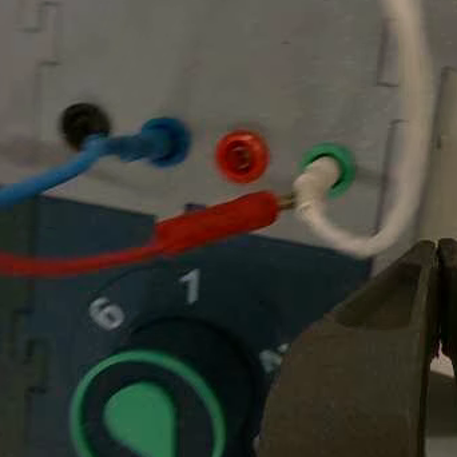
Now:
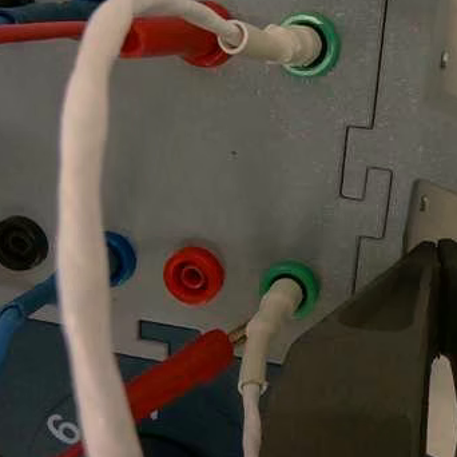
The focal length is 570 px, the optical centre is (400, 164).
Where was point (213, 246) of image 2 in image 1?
[261, 129]
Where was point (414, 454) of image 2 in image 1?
on the gripper
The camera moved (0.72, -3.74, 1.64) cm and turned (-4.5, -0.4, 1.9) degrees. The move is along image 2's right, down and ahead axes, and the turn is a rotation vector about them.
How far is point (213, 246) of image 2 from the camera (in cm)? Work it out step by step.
Match in image 1: (261, 129)
Lens distortion: small
Without the rotation = (261, 129) rotated by (4.5, 0.4, -1.9) degrees = (262, 88)
Disparity in y = 88 - 246 = -158 px
Pixels from centre = 88 - 164 = -76 px
Depth = (focal length * move down - pixels from centre * move ahead) / disparity = (570 * (-3.74) - (-76) * 1.64) / (-158) = (-2131.8 - (-124.64)) / (-158) = -2007.16 / (-158) = 12.7 cm
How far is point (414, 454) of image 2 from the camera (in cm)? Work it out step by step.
Match in image 1: it moves with the camera, so can't triangulate
Depth ≈ 6.9 cm
